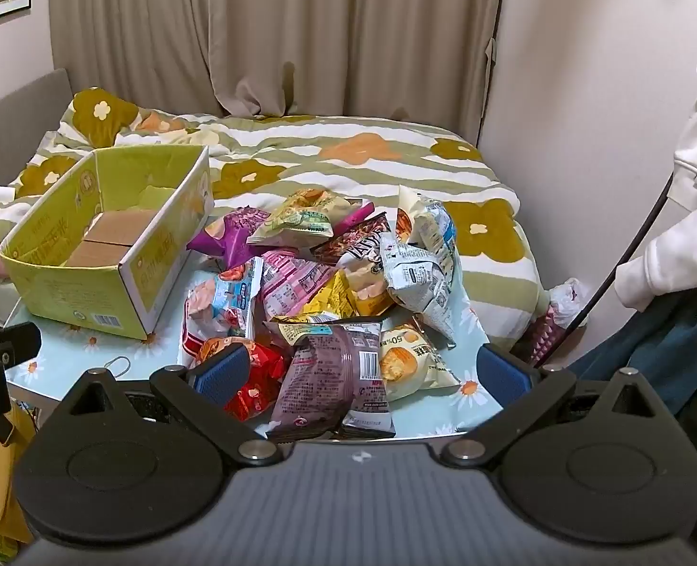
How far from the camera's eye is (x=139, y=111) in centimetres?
112.3

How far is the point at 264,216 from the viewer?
0.484m

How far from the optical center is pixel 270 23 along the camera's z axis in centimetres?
114.0

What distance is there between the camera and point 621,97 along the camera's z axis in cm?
60.2

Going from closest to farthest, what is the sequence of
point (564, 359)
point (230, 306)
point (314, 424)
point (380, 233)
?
point (314, 424) → point (230, 306) → point (380, 233) → point (564, 359)

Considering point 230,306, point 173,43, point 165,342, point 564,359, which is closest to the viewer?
point 230,306

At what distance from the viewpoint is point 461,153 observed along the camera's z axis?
1.218 m

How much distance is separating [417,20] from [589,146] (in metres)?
0.919

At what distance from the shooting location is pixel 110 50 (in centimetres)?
112.8

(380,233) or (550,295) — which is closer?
(380,233)

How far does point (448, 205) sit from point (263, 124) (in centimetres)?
78.8

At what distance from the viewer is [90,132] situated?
102.4 cm

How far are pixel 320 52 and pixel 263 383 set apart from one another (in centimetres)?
142.2

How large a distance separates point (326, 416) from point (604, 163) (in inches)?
36.34

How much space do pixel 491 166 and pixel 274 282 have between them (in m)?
1.327

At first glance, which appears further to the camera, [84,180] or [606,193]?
[606,193]

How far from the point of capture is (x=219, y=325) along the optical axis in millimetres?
360

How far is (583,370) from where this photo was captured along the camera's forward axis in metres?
0.463

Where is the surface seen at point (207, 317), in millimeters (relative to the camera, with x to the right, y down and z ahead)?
(-151, 38, 358)

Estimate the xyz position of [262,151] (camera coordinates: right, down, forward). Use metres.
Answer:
(-0.309, -0.462, 1.171)

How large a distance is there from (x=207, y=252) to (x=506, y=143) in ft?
4.140

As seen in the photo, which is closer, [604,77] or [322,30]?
[604,77]

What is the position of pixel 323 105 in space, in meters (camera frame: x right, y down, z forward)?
(-0.120, -0.797, 1.456)
